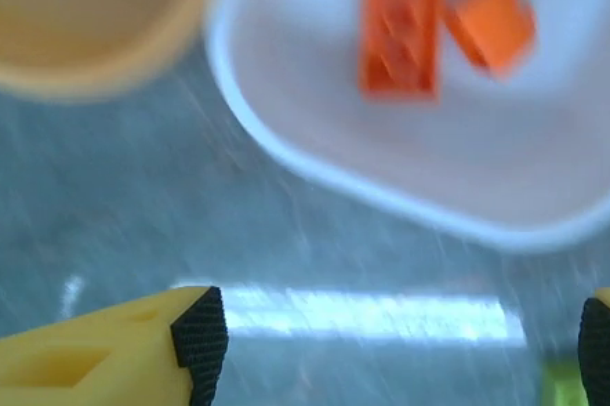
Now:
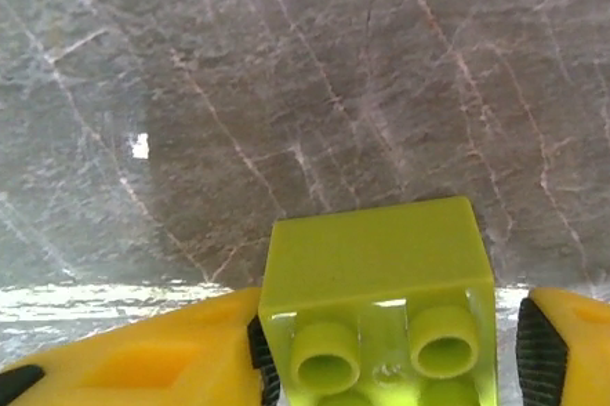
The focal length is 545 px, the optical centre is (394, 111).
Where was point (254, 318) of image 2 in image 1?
on the gripper
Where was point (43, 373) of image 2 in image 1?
on the gripper
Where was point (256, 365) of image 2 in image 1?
on the gripper
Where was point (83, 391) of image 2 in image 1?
on the gripper
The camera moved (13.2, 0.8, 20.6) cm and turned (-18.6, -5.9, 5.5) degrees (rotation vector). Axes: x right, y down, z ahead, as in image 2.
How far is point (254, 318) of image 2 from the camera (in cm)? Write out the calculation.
In image 1: it moves with the camera, so can't triangulate
Depth by eye ≈ 7.7 cm
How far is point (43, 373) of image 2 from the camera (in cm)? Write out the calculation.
In image 1: it moves with the camera, so can't triangulate
Depth by eye ≈ 6.2 cm
